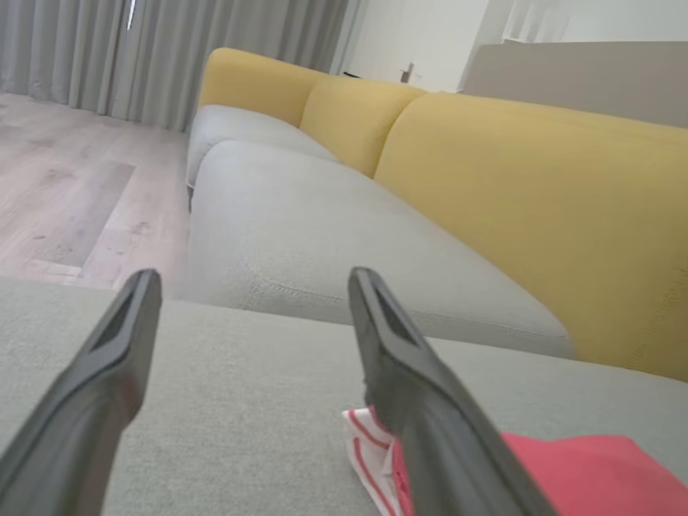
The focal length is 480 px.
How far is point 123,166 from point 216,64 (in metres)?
0.932

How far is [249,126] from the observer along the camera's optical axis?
193.8 cm

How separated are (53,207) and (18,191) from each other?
0.544 ft

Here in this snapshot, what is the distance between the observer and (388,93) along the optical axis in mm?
1811

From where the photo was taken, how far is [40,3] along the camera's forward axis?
2.848 meters

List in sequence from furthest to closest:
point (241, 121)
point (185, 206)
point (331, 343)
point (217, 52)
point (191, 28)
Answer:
point (191, 28)
point (217, 52)
point (241, 121)
point (185, 206)
point (331, 343)

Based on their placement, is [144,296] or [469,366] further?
[469,366]

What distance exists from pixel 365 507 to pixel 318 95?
2525 mm

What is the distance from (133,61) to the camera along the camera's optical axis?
124.92 inches

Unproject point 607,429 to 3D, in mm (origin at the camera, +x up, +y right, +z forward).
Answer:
(-139, 210, 428)

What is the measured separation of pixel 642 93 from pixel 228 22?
287.0 cm

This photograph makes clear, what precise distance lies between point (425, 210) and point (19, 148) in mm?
1770

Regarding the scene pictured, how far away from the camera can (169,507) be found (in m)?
0.211

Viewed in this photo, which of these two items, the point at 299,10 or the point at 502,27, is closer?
the point at 502,27

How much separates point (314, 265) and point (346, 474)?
418mm

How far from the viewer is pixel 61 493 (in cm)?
5.4

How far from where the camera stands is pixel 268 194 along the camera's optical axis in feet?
3.046

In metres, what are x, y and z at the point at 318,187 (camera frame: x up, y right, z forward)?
(0.161, -0.060, 1.083)

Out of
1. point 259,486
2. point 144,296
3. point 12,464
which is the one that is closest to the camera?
point 12,464

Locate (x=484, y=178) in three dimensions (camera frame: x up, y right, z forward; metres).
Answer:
(0.186, 0.316, 1.175)

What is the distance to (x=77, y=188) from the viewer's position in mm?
1645

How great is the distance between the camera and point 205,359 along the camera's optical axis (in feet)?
1.084

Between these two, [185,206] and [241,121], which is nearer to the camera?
[185,206]
